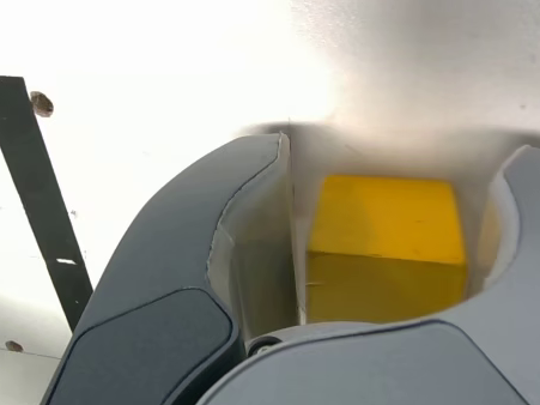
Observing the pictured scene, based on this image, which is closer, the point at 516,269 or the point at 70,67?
the point at 516,269

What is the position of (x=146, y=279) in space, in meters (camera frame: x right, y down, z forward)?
(-0.021, 0.013, 0.080)

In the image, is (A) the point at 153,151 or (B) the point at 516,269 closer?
(B) the point at 516,269

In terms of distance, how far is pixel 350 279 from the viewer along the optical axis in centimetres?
11.9

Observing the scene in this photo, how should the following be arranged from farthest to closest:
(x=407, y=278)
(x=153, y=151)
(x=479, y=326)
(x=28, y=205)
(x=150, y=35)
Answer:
(x=28, y=205) > (x=153, y=151) > (x=150, y=35) > (x=407, y=278) > (x=479, y=326)

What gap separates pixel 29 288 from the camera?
0.717 ft

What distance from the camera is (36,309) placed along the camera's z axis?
22.6 centimetres

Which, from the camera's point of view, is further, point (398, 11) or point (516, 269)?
point (398, 11)

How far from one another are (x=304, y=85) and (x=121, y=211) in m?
0.09

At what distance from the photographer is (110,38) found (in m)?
0.14

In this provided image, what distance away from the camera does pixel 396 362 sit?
0.06 m

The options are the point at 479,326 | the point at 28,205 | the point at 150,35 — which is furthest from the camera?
the point at 28,205

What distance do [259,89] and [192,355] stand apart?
93 millimetres

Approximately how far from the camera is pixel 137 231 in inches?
3.57

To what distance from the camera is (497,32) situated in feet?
0.39

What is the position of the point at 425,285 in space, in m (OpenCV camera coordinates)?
(0.039, 0.021, 0.116)

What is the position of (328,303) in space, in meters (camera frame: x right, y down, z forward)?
(0.015, 0.026, 0.123)

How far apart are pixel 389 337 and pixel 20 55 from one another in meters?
0.15

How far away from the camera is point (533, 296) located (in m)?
0.06

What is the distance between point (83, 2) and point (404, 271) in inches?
4.72

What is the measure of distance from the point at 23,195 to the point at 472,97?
6.60 inches

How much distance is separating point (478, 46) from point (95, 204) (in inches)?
5.63

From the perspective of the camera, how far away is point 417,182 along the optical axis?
0.14 metres
